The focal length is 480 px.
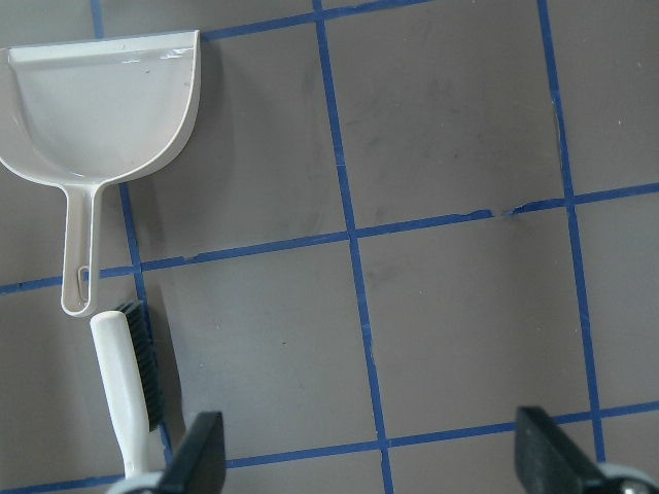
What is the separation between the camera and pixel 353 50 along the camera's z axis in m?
0.51

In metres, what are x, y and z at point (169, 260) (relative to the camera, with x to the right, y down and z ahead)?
(-0.186, 0.019, 0.533)

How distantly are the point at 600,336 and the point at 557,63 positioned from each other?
299mm

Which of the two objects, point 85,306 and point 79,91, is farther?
point 79,91

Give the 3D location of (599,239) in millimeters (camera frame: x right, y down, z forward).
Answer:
(286, -5, 515)

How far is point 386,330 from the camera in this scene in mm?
529

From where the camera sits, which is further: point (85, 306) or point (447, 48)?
point (447, 48)

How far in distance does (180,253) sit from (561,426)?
466mm

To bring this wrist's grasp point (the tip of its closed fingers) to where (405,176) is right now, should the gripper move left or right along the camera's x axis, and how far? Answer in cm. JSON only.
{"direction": "right", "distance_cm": 6.5}

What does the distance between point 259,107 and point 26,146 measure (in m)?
0.26

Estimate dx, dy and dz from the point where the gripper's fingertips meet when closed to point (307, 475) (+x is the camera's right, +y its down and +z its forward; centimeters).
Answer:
(-4.3, 20.5, 38.2)

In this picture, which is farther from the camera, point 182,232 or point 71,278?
point 182,232

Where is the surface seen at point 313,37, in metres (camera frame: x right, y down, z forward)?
(-0.024, -0.222, 0.513)

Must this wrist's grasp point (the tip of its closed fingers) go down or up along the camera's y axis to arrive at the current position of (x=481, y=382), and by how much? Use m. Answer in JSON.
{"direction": "down", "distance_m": 0.094}

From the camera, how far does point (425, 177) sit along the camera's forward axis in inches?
20.38

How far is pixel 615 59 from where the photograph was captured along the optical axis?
0.50 m

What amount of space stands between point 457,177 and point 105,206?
39.1cm

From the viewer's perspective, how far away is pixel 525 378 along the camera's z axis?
0.53 meters

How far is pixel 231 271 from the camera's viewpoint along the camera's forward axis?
1.742 ft

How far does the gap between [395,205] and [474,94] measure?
14.5 cm

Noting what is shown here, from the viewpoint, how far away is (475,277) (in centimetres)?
52.2

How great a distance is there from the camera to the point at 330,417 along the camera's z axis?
1.761 ft

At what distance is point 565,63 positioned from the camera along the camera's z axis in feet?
1.66

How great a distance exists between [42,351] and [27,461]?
135 millimetres

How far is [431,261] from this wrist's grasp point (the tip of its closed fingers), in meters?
0.38
